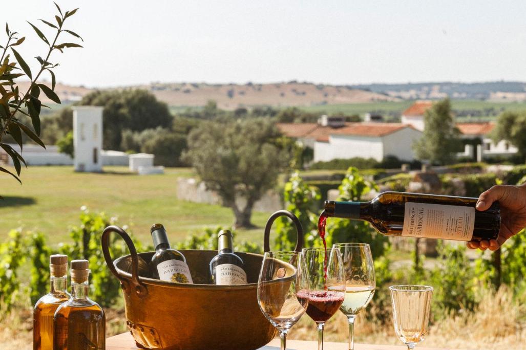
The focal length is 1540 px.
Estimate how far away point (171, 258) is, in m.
2.81
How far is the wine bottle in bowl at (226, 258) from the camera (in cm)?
286.2
